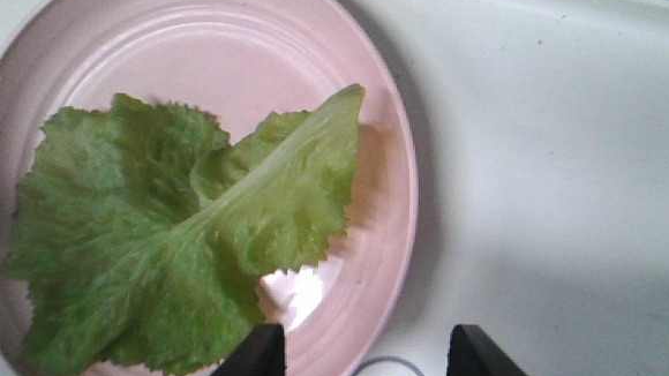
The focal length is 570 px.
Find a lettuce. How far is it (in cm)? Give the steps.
Pixel: (152, 224)
Edges: (180, 105), (191, 370)
Size in the image = √((191 − 180)² + (370 − 105)²) = 265 px
Physical size ≈ 11.1 cm
Depth = focal length × physical size ÷ size in the image = 570 × 11.1 ÷ 265 = 23.9 cm
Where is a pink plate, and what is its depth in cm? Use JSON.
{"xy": [239, 43], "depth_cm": 24.8}
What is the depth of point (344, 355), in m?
0.229
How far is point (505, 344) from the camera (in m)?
0.218
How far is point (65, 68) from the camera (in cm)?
26.6
